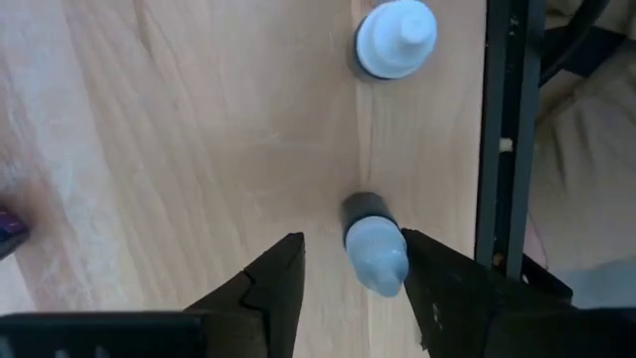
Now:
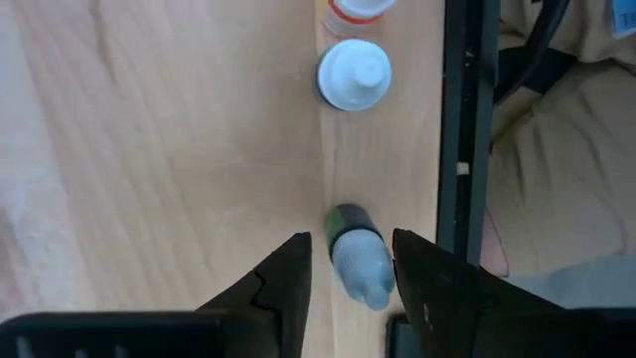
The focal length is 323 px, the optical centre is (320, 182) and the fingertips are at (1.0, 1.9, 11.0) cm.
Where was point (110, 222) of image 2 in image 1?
[150, 199]
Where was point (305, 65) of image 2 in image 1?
[340, 38]
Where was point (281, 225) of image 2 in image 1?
[312, 204]
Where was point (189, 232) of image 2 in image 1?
[224, 210]
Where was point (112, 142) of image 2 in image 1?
[151, 120]
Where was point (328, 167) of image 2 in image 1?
[363, 144]
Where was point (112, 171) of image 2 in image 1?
[151, 148]
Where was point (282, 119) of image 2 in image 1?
[316, 96]
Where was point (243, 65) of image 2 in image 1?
[280, 38]
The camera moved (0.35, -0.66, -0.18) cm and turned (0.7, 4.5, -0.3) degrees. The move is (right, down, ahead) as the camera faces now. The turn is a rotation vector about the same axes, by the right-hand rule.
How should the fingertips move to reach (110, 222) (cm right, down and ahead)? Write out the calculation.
Match in image 1: (150, 199)
Lens distortion: small
With the camera's turn undone = (150, 199) rotated by (-0.7, -4.5, 0.3) degrees = (116, 203)
Parallax in y = 203 − 222 = -19 px
Pixels from centre = 203 − 182 = 21 px
Depth = (focal length × move down − pixels from centre × move ahead) ÷ parallax = (323 × (-0.66) − 21 × (-0.18)) ÷ (-19) = (-213.18 − (-3.78)) ÷ (-19) = -209.4 ÷ (-19) = 11.0 cm
Right of the camera = (x − centre x) × depth ÷ focal length = (110 − 320) × 11.0 ÷ 323 = -7.2 cm
Down from the camera = (y − centre y) × depth ÷ focal length = (222 − 182) × 11.0 ÷ 323 = 1.4 cm
From the fingertips = (right, down, depth) − fingertips = (-7.2, 1.4, 11.0) − (1.0, 1.9, 11.0) = (-8.2, -0.5, 0.0) cm
Would the fingertips close on that exact spot? no
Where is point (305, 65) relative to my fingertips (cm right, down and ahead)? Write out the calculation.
Match in image 1: (340, 38)
Lens distortion: small
With the camera's turn undone = (340, 38) rotated by (-0.7, -4.5, 0.3) degrees = (315, 43)
Parallax in y = 43 − 65 = -22 px
Pixels from centre = 43 − 182 = -139 px
Depth = (focal length × move down − pixels from centre × move ahead) ÷ parallax = (323 × (-0.66) − (-139) × (-0.18)) ÷ (-22) = (-213.18 − 25.02) ÷ (-22) = -238.2 ÷ (-22) = 10.8 cm
Right of the camera = (x − centre x) × depth ÷ focal length = (305 − 320) × 10.8 ÷ 323 = -0.5 cm
Down from the camera = (y − centre y) × depth ÷ focal length = (65 − 182) × 10.8 ÷ 323 = -3.9 cm
From the fingertips = (right, down, depth) − fingertips = (-0.5, -3.9, 10.8) − (1.0, 1.9, 11.0) = (-1.5, -5.8, -0.2) cm
Would the fingertips close on that exact spot? no
